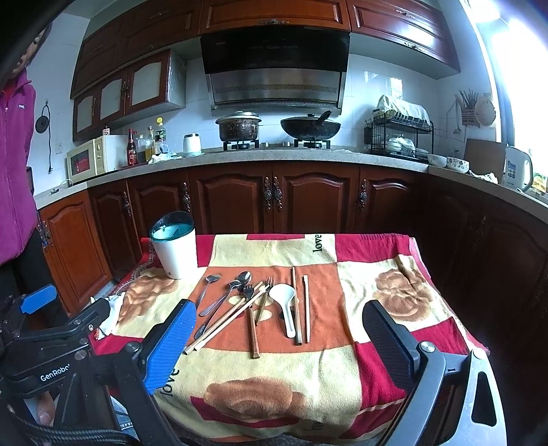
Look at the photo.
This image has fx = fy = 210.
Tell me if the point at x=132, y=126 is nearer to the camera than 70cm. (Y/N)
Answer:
N
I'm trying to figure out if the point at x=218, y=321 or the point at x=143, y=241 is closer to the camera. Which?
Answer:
the point at x=218, y=321
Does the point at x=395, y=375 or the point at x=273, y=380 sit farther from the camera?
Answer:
the point at x=273, y=380
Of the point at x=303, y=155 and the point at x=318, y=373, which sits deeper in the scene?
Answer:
the point at x=303, y=155
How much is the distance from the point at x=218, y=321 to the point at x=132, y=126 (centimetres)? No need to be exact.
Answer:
182cm
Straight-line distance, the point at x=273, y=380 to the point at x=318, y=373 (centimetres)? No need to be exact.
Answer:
7cm
